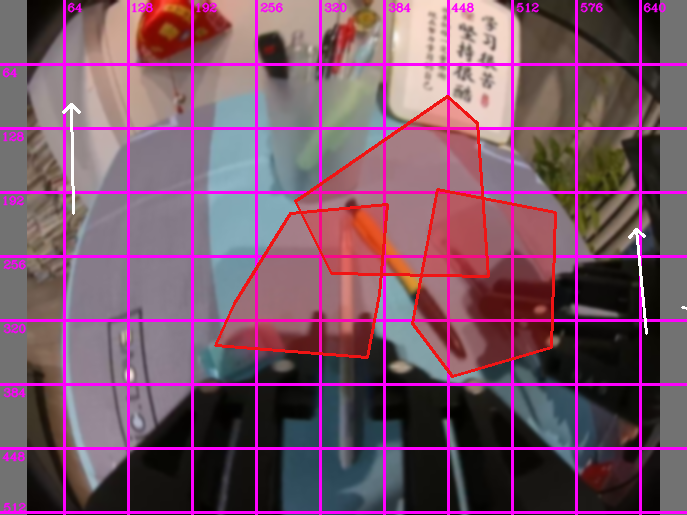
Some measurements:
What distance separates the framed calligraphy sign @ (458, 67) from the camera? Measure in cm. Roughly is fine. It's about 21 centimetres away.
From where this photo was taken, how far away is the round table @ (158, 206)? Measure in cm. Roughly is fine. 16 centimetres, roughly.
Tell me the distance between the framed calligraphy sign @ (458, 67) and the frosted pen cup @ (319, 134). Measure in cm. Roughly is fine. My estimate is 25 centimetres.
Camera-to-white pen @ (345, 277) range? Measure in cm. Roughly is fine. About 14 centimetres from the camera.
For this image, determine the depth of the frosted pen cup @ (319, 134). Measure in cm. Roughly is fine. I'd estimate 13 centimetres.
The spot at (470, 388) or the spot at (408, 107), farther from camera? Farther: the spot at (408, 107)
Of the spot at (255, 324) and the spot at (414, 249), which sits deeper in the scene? The more distant is the spot at (414, 249).
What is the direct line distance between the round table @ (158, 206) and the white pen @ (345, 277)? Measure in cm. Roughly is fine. Estimated: 18 centimetres.
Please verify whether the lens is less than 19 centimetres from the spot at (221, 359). yes
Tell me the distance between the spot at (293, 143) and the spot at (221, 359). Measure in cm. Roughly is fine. About 13 centimetres.
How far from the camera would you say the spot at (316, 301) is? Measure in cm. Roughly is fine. The spot at (316, 301) sits about 14 centimetres away.
